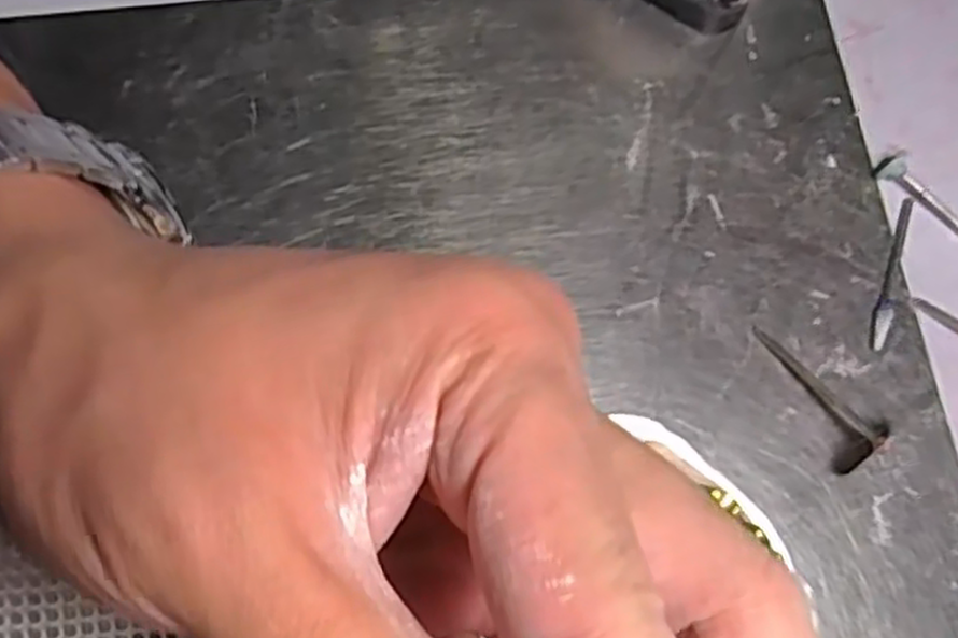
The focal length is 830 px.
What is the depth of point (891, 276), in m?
0.230
